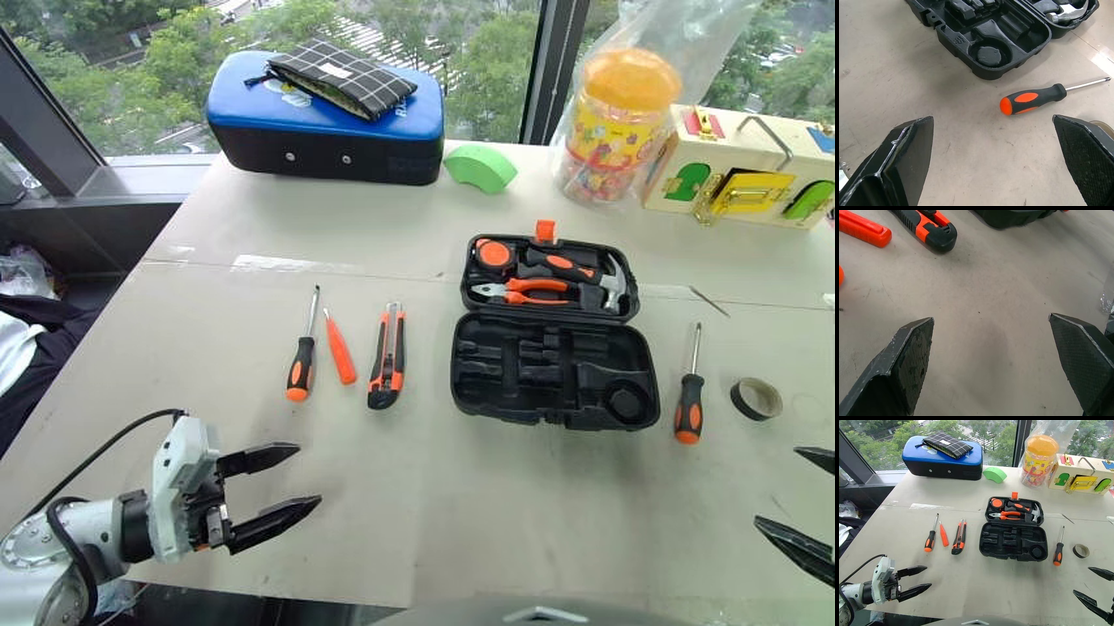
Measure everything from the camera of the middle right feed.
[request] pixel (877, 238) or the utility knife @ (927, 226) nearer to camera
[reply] pixel (877, 238)
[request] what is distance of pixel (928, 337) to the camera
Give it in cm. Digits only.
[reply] 9.2
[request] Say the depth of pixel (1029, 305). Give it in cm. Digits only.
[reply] 16.2
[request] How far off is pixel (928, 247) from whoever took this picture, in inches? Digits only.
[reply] 5.7
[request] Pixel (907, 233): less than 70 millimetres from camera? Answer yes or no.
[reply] No.
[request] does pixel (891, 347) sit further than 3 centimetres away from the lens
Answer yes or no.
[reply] Yes.
